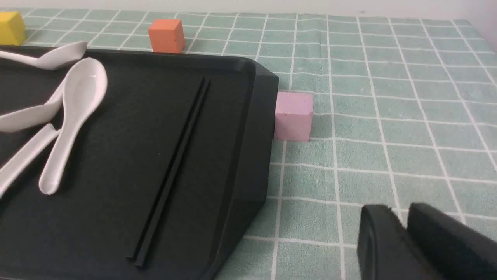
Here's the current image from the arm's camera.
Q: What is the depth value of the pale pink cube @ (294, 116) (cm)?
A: 31.2cm
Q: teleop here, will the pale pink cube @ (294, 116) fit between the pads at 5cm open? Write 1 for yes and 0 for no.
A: 1
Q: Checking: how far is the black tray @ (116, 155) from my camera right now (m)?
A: 0.319m
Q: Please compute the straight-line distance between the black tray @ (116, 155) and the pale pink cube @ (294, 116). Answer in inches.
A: 6.5in
